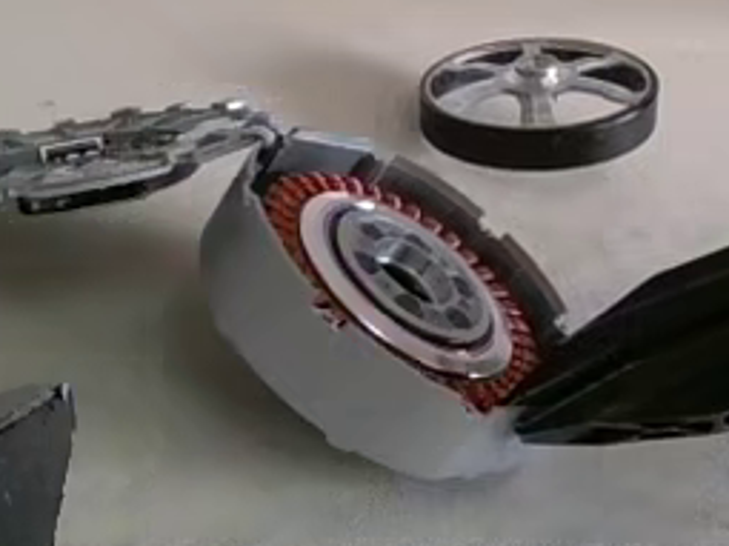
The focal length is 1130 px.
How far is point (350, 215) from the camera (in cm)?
27.3
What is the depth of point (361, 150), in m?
0.292
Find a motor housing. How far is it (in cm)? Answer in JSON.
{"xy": [373, 301], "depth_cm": 25.1}
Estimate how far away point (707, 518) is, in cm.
26.0
